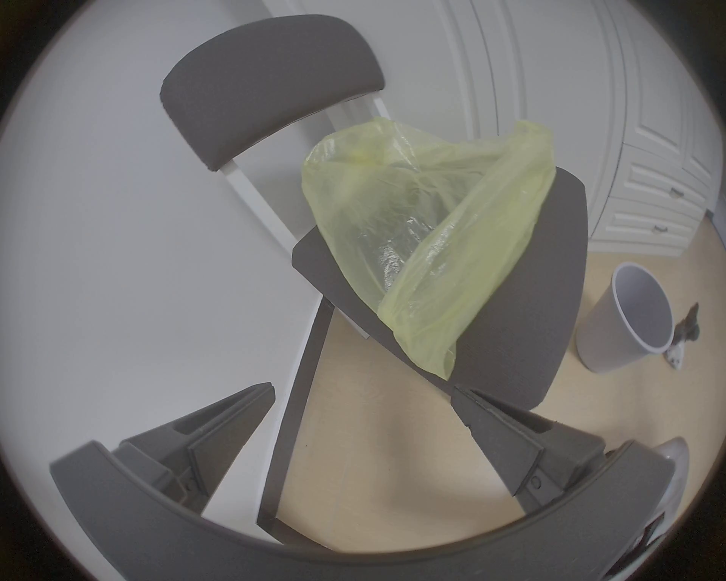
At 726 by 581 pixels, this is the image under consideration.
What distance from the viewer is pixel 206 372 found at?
34.4 cm

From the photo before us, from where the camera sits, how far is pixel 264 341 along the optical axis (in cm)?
50.3

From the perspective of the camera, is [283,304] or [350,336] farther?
[350,336]

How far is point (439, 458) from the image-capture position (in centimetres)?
38.7

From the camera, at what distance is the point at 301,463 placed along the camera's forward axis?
49.1cm

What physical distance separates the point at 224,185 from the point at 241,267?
0.207 m

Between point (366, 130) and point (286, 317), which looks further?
point (286, 317)

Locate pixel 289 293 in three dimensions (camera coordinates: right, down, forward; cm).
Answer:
(-23.3, 0.7, 59.4)

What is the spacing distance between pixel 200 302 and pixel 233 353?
0.148 m

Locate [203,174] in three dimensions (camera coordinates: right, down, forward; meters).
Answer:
(-0.362, -0.265, 0.324)

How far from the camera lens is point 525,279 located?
5.54 inches

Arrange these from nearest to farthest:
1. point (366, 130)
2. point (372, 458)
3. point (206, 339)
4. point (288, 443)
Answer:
1. point (366, 130)
2. point (206, 339)
3. point (372, 458)
4. point (288, 443)

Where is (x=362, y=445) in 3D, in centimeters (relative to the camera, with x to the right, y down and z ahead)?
(-0.4, 44.4, 47.7)

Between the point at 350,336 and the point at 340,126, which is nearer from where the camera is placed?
the point at 340,126

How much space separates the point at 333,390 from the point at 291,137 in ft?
2.735

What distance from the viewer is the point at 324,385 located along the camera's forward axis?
628mm

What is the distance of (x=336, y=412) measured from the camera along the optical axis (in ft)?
1.832

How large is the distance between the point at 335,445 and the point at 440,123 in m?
0.914

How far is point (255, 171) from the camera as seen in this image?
43.7cm

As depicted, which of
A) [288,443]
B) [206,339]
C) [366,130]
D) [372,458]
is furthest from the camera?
[288,443]

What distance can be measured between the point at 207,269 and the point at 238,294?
0.099m

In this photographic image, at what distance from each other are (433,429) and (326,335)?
19.38 inches

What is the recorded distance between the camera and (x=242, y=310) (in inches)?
17.52
